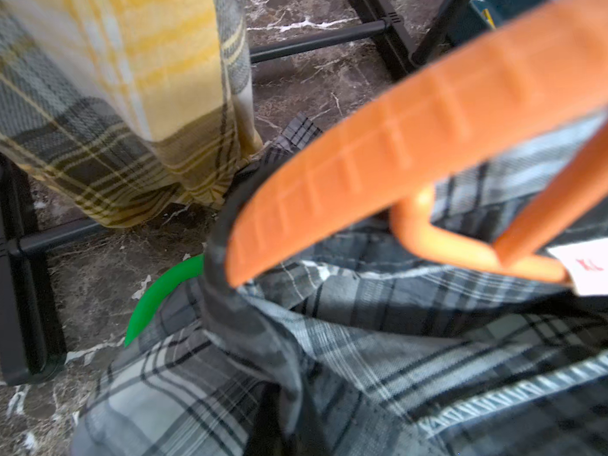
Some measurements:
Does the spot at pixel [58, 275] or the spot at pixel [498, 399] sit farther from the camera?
The spot at pixel [58, 275]
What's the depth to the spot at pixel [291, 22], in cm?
46.8 cm
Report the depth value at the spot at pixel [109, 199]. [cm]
16.9 cm
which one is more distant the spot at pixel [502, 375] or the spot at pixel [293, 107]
The spot at pixel [293, 107]
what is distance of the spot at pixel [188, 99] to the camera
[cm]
10.3 cm
